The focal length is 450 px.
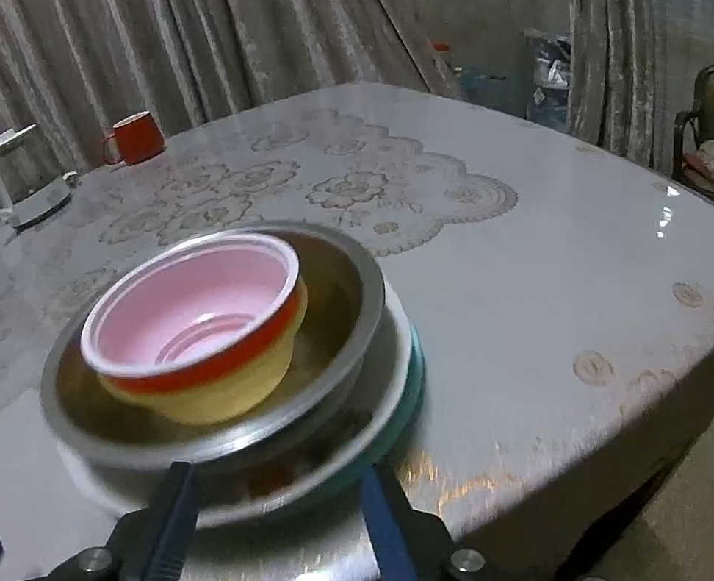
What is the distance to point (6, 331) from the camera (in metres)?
0.34

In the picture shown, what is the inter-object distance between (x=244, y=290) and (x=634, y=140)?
2402 mm

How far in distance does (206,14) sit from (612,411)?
1.91 metres

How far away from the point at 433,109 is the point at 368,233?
0.39 meters

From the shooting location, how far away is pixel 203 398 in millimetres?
166

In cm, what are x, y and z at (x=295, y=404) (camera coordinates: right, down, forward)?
(-2.1, 4.0, 15.3)

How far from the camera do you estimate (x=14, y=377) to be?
10.94 inches

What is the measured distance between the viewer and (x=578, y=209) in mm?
351

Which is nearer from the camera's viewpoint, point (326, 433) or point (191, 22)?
point (326, 433)

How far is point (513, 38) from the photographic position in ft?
7.07

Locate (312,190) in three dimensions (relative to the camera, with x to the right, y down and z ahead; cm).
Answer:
(-4.3, -10.3, 45.2)

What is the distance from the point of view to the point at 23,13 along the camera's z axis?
1173 mm

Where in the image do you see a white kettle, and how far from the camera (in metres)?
(15, 185), 0.584 metres

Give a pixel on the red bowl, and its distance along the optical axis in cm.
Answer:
(195, 310), 24.4 cm

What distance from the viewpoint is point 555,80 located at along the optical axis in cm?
212.5

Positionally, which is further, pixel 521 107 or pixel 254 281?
pixel 521 107

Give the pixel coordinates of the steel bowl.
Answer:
(349,310)

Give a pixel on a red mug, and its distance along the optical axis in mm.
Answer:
[136, 137], 716 mm

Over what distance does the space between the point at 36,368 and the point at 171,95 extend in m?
1.70

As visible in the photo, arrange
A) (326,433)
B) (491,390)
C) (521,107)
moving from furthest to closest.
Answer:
1. (521,107)
2. (491,390)
3. (326,433)

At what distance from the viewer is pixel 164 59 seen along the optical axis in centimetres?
155.7
